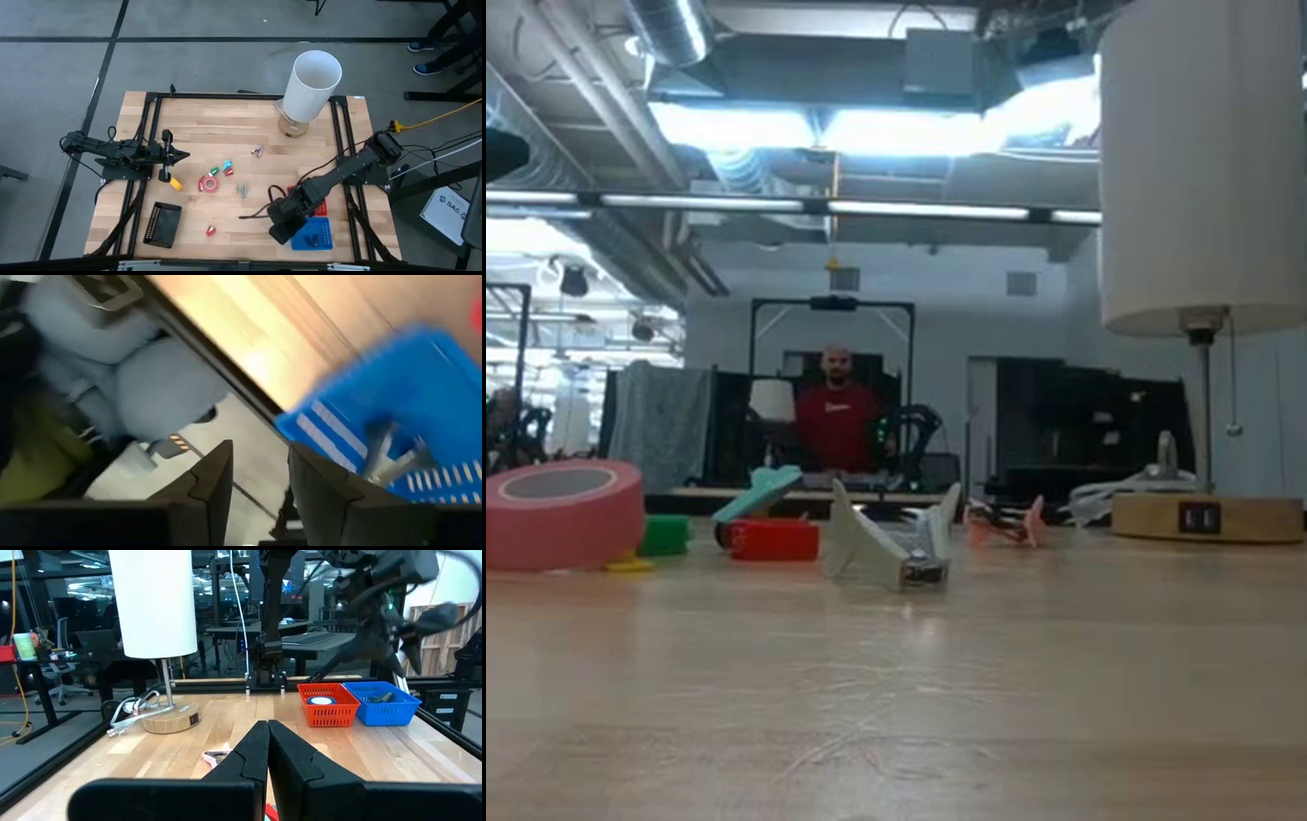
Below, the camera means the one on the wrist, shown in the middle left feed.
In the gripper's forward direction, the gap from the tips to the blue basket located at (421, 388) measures 8.1 cm.
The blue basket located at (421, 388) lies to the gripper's right.
